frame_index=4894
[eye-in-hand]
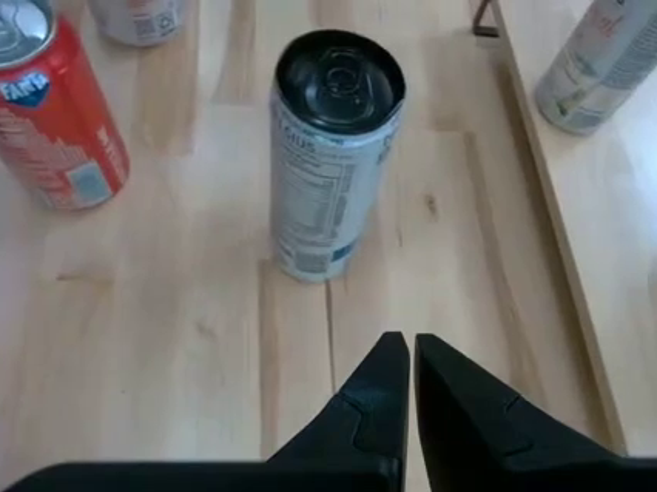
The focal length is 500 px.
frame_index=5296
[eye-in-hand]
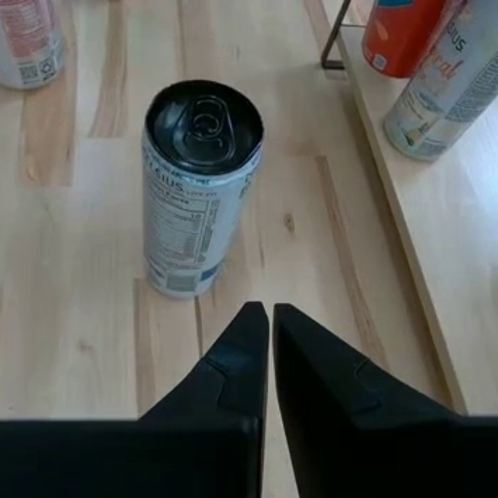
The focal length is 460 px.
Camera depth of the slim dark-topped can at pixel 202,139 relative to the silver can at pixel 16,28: closer.
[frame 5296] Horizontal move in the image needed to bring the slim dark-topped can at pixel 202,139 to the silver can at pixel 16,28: left.
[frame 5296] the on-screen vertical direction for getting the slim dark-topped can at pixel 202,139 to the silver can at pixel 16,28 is up
